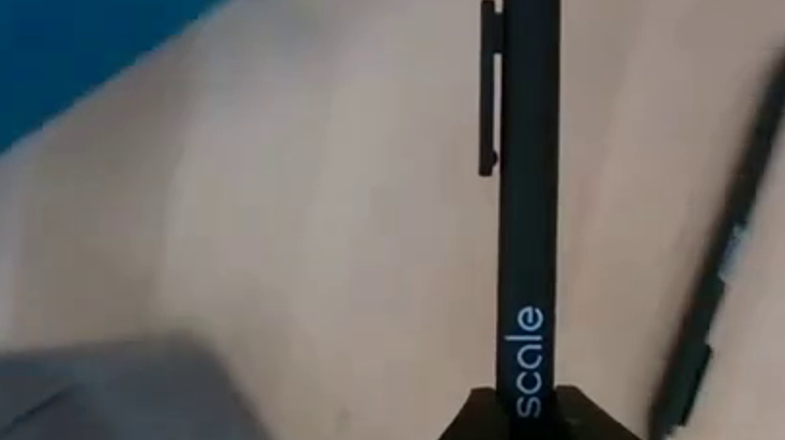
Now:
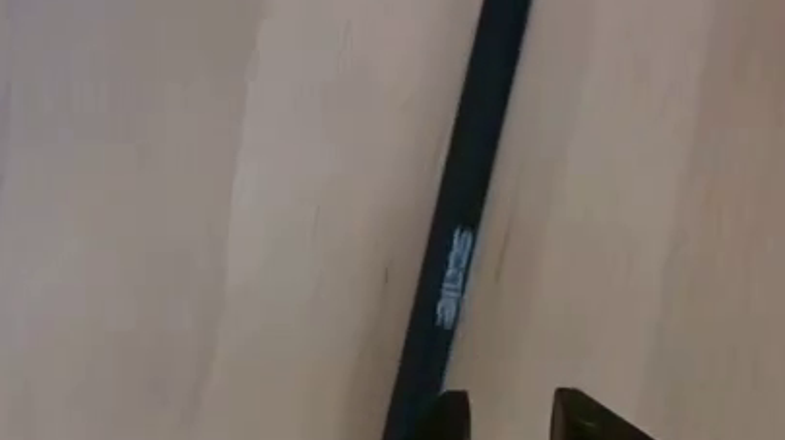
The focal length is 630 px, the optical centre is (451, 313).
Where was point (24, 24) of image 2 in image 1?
[470, 65]
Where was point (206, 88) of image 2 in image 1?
[578, 113]
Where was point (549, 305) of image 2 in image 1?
[777, 269]
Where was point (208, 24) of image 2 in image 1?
[583, 72]
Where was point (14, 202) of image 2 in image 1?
[452, 177]
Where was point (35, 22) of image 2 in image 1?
[477, 64]
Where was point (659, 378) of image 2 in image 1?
out of view
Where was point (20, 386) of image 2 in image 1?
[444, 292]
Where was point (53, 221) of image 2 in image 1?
[475, 191]
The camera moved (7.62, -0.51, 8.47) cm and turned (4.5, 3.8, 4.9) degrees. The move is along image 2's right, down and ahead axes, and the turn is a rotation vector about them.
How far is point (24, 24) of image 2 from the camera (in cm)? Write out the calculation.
Same point in image 1: (470, 65)
Lens distortion: small
With the camera's turn undone = (470, 65) rotated by (-4.5, -3.8, -4.9) degrees = (410, 121)
Disparity in x = 410 - 24 = 386 px
Pixels from centre = 410 - 451 = -41 px
Depth = (focal length * move right - pixels from centre * move ahead) / disparity = (630 * 7.62 - (-41) * 8.47) / 386 = (4800.6 - (-347.27)) / 386 = 5147.87 / 386 = 13.3 cm
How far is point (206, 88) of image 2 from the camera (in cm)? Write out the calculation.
Same point in image 1: (578, 113)
Lens distortion: small
With the camera's turn undone = (578, 113) rotated by (-4.5, -3.8, -4.9) degrees = (518, 160)
Disparity in x = 518 - 206 = 312 px
Pixels from centre = 518 - 451 = 67 px
Depth = (focal length * move right - pixels from centre * move ahead) / disparity = (630 * 7.62 - 67 * 8.47) / 312 = (4800.6 - 567.49) / 312 = 4233.11 / 312 = 13.6 cm
